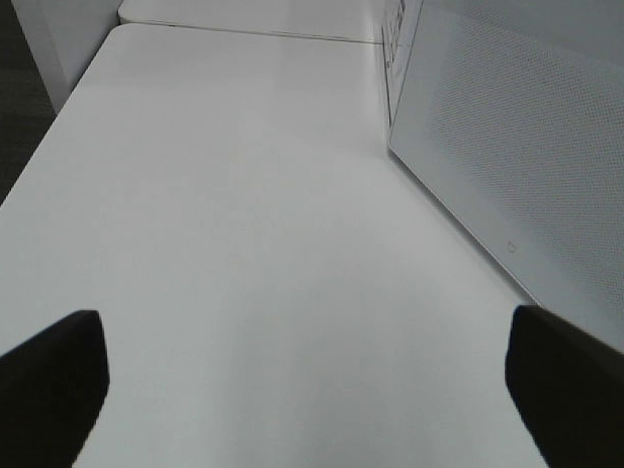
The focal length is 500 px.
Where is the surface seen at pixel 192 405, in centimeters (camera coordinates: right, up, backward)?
(-8.6, -12.4, -36.7)

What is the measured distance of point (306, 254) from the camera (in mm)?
462

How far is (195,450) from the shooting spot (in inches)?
13.69

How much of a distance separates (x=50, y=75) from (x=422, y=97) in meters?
0.458

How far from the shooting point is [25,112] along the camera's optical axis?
76.27 inches

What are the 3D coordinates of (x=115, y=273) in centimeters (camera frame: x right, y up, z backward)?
(-17.1, -3.4, -43.7)

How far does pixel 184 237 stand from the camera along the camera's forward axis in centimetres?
46.7

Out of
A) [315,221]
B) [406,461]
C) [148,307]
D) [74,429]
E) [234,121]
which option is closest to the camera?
[74,429]

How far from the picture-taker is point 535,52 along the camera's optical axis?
35.0cm

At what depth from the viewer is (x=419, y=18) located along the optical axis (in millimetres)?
452

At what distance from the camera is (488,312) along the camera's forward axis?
17.04 inches

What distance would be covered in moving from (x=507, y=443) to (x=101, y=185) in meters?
0.426

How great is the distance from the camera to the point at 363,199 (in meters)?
0.514

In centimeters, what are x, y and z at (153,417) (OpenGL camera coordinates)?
(-11.2, -13.0, -36.0)

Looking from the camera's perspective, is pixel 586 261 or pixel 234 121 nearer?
pixel 586 261

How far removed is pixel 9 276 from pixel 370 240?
1.046 feet

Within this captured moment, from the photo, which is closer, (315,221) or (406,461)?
(406,461)

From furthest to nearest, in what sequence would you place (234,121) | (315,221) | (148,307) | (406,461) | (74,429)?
(234,121)
(315,221)
(148,307)
(406,461)
(74,429)

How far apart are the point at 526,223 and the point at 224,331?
0.262 meters

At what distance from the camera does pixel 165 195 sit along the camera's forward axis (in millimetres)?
500

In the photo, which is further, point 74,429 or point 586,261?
point 586,261

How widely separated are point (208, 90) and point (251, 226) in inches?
9.27

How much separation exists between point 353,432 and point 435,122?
0.292 metres
